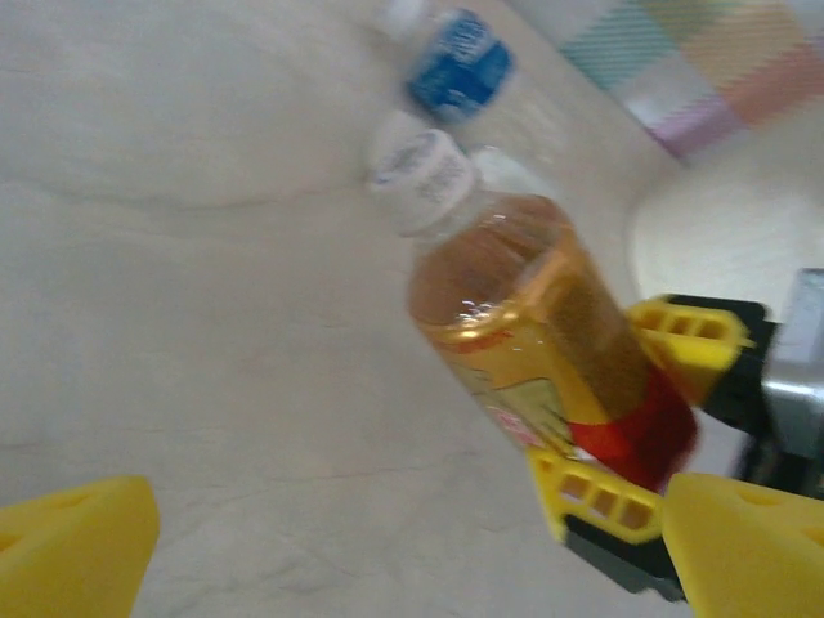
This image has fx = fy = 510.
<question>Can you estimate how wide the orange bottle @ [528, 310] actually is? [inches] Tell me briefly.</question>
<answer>2.3 in, roughly.</answer>
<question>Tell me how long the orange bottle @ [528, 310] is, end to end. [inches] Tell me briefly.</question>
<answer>Around 5.6 in long.</answer>
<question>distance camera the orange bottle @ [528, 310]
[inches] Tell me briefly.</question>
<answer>About 6.1 in.</answer>
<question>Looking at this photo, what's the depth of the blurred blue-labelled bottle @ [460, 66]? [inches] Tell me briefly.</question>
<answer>12.8 in from the camera.</answer>
